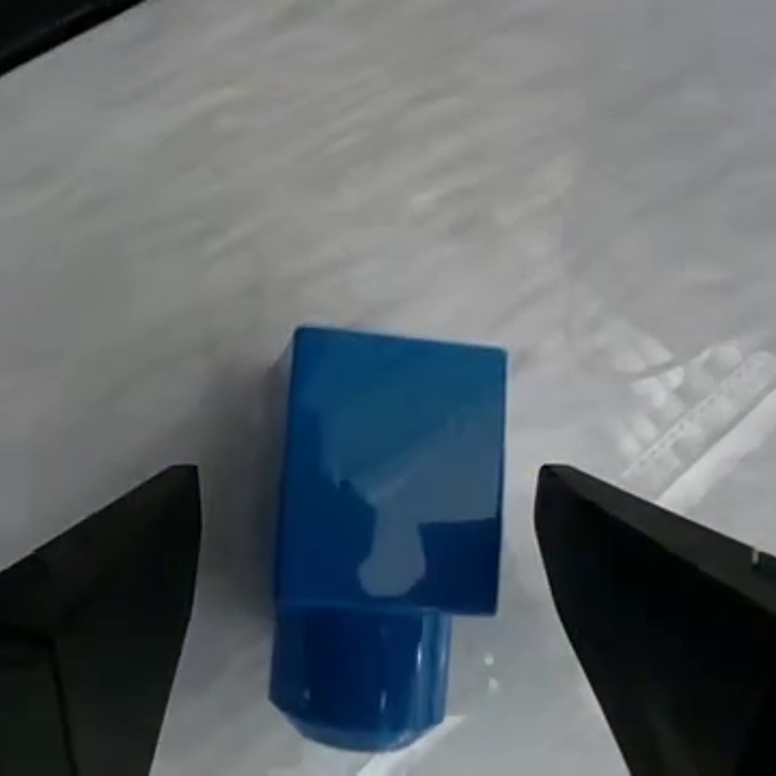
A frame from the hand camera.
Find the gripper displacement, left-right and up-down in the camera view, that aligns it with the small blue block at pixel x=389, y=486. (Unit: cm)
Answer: right: 0.2 cm, up: 0.9 cm
